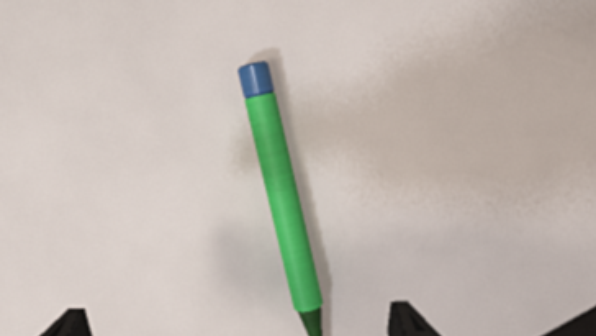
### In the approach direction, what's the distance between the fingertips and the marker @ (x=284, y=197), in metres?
0.058m.

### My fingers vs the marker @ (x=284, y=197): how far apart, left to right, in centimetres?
Right 1.4cm.

